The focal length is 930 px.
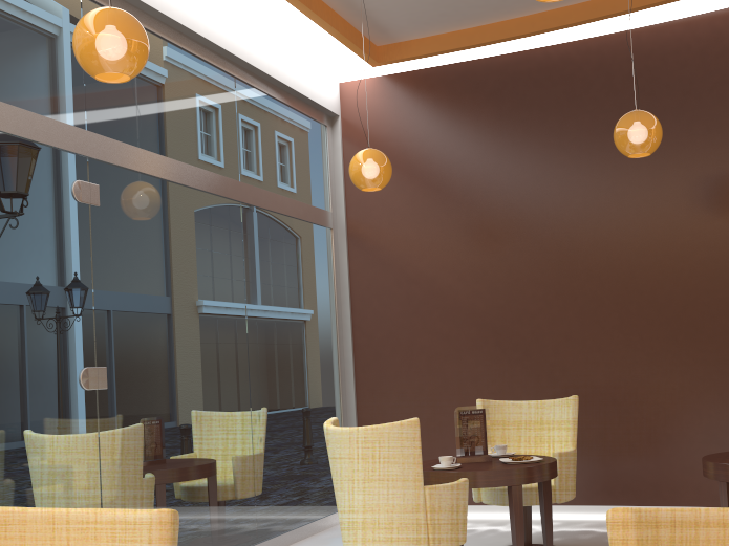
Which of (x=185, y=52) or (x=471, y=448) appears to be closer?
(x=471, y=448)

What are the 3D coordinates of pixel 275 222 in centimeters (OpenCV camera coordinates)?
(-67, -38, 712)

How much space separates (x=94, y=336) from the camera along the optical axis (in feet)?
16.6

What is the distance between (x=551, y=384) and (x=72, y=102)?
4200 millimetres

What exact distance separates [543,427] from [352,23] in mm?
3496

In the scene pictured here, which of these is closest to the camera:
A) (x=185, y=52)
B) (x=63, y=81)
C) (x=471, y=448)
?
(x=63, y=81)

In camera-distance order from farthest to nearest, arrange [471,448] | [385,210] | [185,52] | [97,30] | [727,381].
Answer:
[385,210] → [727,381] → [185,52] → [471,448] → [97,30]

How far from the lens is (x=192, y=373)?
5876mm

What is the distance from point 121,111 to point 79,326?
1323 mm

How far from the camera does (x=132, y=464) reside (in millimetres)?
5230

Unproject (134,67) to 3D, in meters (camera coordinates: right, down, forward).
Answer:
(-0.92, -0.82, 3.83)

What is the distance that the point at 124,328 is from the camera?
17.4 ft

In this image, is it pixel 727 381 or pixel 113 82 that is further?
pixel 727 381

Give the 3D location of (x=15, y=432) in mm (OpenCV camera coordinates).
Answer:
(-1650, 756, 4445)

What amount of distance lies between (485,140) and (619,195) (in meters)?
1.22

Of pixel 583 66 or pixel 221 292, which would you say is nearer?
pixel 221 292

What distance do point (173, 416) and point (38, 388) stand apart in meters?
1.16

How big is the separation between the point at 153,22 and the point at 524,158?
318 cm

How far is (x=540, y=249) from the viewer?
748 centimetres

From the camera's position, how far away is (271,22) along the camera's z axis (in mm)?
7052

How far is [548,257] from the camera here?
745 cm

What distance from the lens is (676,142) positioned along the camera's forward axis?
7.04 m

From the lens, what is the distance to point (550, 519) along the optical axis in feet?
18.0
